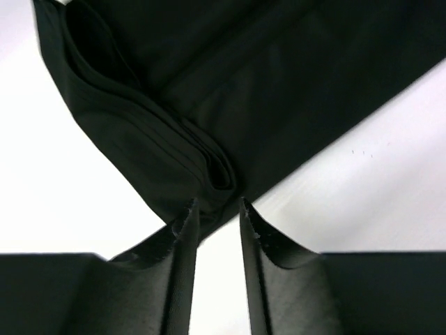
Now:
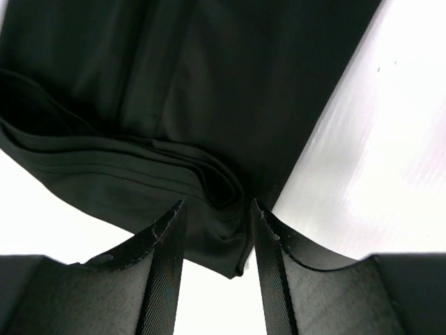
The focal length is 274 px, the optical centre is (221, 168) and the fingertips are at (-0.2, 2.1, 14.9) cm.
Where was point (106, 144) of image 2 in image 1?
[147, 103]
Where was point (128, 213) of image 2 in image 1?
[134, 163]
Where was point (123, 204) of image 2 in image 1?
[134, 153]
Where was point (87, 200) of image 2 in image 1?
[104, 137]
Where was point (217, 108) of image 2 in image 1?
[244, 121]
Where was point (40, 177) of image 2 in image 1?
[74, 102]
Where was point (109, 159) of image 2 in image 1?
[142, 114]
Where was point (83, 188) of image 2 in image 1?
[108, 126]
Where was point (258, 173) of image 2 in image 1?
[249, 178]
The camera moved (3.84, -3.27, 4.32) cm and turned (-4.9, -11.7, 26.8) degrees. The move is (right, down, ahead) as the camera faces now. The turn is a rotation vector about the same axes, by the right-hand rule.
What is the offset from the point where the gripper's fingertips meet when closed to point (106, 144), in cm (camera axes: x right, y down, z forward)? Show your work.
Same point in image 1: (147, 103)
Lens distortion: small
With the camera's turn undone = (147, 103) rotated by (4.9, 11.7, -26.8) degrees = (176, 109)
Parallax in x = 176 - 106 = 70 px
Pixels from centre = 176 - 221 = -45 px
Depth = (focal length * move right - pixels from centre * move ahead) / parallax = (274 * 3.84 - (-45) * 4.32) / 70 = (1052.16 - (-194.4)) / 70 = 1246.56 / 70 = 17.8 cm
Right of the camera = (x - centre x) * depth / focal length = (106 - 221) * 17.8 / 274 = -7.5 cm
Down from the camera = (y - centre y) * depth / focal length = (144 - 168) * 17.8 / 274 = -1.6 cm
Offset = (right, down, depth) - fingertips = (-7.5, -1.6, 17.8) - (-0.2, 2.1, 14.9) = (-7.3, -3.7, 2.9) cm
Between the fingers? no
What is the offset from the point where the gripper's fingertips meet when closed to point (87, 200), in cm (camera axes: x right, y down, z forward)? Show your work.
Same point in image 1: (104, 137)
Lens distortion: small
With the camera's turn undone = (104, 137) rotated by (4.9, 11.7, -26.8) degrees = (157, 157)
Parallax in x = 157 - 87 = 70 px
Pixels from centre = 157 - 221 = -64 px
Depth = (focal length * move right - pixels from centre * move ahead) / parallax = (274 * 3.84 - (-64) * 4.32) / 70 = (1052.16 - (-276.48)) / 70 = 1328.64 / 70 = 19.0 cm
Right of the camera = (x - centre x) * depth / focal length = (87 - 221) * 19.0 / 274 = -9.3 cm
Down from the camera = (y - centre y) * depth / focal length = (200 - 168) * 19.0 / 274 = 2.2 cm
Offset = (right, down, depth) - fingertips = (-9.3, 2.2, 19.0) - (-0.2, 2.1, 14.9) = (-9.1, 0.1, 4.1) cm
Between the fingers? no
